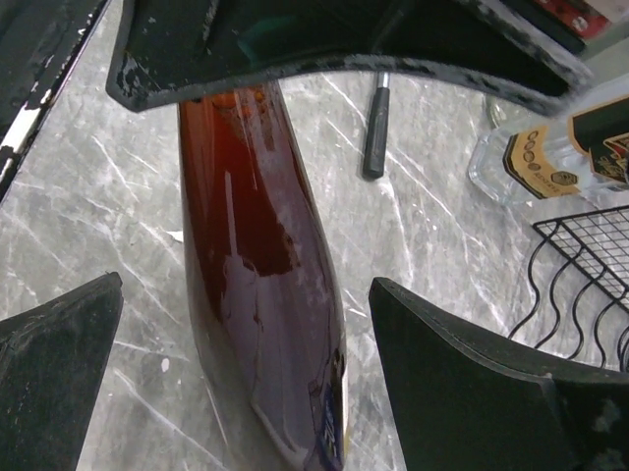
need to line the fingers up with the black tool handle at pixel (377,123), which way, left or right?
Right.
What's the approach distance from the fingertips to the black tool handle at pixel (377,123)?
0.227 m.
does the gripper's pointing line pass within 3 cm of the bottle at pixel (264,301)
Yes.
